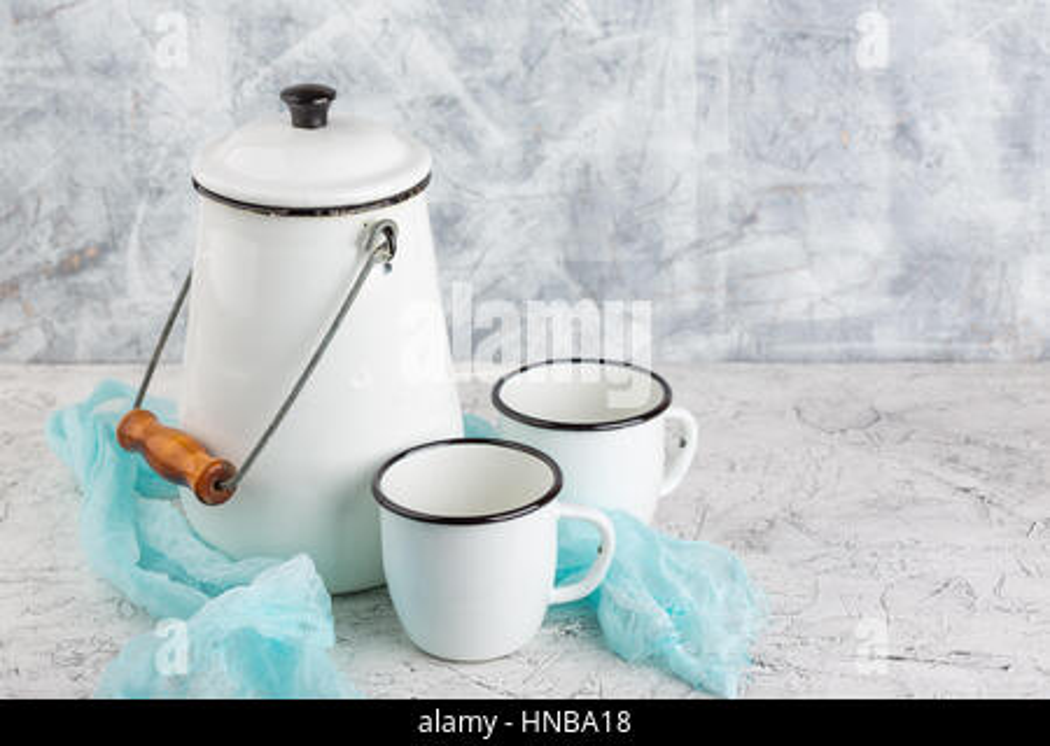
Query: Tell me the width of the white enamel teapot seen at <304, 336> in the real world. (in cm) Answer in a sentence.
Result: My estimate is 12.5 centimeters.
Query: Tell me how wide the white enamel mug seen at <477, 544> is. (in cm) Tell me briefly.
Result: Best guess: 9.5 centimeters.
Query: Next: overall length of the teapot lid seen at <311, 162>. (in cm) Tell me briefly.
Result: Roughly 10.3 centimeters at its longest.
Query: How much jaw opening does the wooden handle grip seen at <176, 455> require? (in cm) Tell me briefly.
Result: About 2.1 centimeters.
Query: Depth to the teapot lid seen at <311, 162>, please. (in cm) Answer in a sentence.
Result: It's roughly 99.3 centimeters from the lens.
